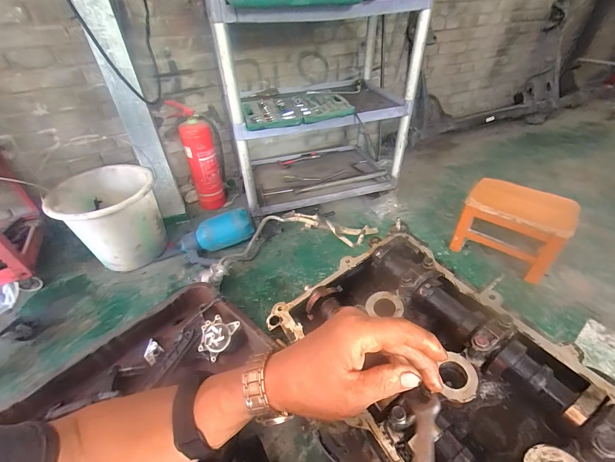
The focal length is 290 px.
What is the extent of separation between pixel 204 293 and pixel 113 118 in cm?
75.1

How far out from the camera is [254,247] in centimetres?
110.9

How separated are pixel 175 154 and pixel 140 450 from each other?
45.60 inches

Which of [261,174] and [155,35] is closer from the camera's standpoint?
[155,35]

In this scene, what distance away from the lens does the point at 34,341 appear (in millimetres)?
836

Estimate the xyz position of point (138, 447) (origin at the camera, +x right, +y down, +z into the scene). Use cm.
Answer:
(-14.4, 18.3, 24.4)

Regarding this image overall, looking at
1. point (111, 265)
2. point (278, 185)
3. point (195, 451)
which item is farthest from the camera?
point (278, 185)

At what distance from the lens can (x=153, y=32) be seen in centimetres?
91.3

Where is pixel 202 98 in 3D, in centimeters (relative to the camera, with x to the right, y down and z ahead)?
(-42.7, -53.7, 116.7)

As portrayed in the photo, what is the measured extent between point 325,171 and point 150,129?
707 millimetres

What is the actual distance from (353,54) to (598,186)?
3.738 feet

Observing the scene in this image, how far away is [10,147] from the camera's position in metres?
0.977

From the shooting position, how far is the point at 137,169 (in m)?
1.142

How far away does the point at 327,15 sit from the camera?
0.814 metres

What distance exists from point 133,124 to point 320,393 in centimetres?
111.1

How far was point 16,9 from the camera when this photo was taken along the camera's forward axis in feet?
2.573

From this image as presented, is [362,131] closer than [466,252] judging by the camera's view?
No

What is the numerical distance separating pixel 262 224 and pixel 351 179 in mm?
431

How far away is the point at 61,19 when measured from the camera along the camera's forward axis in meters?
0.798

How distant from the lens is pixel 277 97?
3.466 feet

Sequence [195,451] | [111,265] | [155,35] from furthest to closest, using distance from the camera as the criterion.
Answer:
[111,265] > [155,35] > [195,451]

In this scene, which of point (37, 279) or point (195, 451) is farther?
point (37, 279)

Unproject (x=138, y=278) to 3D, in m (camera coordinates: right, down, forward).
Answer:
(-0.621, 0.174, 1.055)
